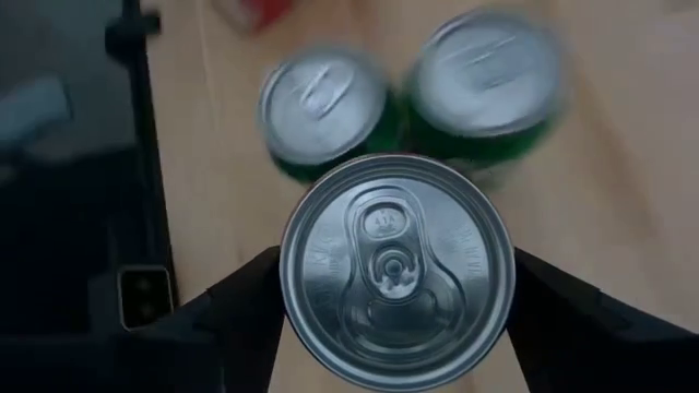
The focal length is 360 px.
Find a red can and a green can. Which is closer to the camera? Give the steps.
Red can: pixel (248, 21), depth ~ 30.9 cm
Green can: pixel (484, 88), depth ~ 13.5 cm
Compare the depths: 13.5 < 30.9
Closer: green can
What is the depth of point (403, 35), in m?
0.29
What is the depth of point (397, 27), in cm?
28.9
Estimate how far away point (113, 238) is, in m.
0.30
